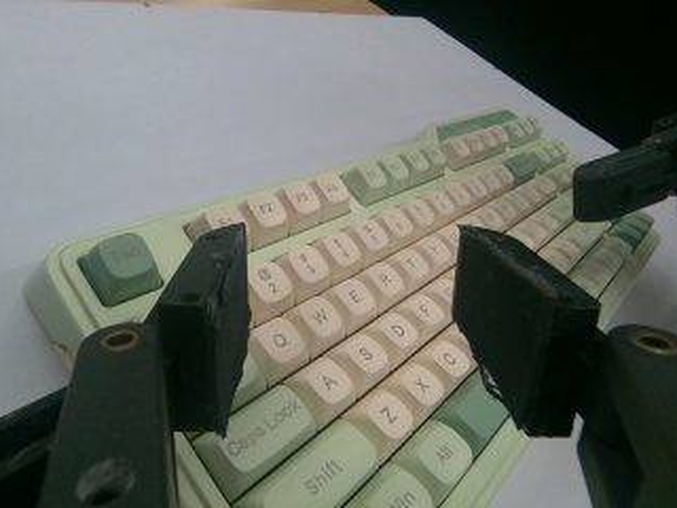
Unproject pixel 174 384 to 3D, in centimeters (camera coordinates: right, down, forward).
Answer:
(-2.7, 2.1, 7.3)

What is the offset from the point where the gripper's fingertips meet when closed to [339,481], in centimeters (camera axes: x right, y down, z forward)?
(-0.2, 5.8, 1.0)

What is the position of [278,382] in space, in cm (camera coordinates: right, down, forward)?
(-1.9, 3.9, 13.9)

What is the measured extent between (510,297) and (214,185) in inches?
7.06

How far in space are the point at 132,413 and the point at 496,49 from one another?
844mm

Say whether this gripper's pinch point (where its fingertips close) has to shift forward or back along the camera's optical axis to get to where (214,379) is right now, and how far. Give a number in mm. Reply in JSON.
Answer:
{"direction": "back", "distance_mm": 38}

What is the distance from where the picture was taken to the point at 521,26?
29.58 inches

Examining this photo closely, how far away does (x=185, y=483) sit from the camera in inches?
4.38

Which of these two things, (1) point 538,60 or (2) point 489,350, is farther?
(1) point 538,60

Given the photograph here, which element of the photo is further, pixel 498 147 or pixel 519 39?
pixel 519 39

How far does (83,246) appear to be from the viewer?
139mm

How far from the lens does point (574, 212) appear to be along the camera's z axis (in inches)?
8.79

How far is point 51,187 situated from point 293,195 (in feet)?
0.346

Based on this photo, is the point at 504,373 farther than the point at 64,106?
No

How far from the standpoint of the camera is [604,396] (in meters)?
0.071

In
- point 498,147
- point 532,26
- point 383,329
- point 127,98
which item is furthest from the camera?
point 532,26

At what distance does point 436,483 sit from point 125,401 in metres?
0.107

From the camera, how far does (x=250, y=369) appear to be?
13.1 centimetres

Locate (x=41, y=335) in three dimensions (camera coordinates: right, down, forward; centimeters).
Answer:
(-9.9, 2.7, 14.6)

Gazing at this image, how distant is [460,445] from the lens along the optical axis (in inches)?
5.75

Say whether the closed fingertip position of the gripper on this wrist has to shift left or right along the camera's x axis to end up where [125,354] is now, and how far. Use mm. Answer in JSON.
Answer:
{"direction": "left", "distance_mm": 33}

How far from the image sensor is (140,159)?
22.3 centimetres

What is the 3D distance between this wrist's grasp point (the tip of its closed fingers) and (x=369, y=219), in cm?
10.0

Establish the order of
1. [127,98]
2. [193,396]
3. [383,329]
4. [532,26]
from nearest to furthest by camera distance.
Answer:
[193,396] → [383,329] → [127,98] → [532,26]

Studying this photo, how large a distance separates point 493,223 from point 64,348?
204 millimetres

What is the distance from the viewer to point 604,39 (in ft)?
2.263

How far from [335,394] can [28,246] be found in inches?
5.05
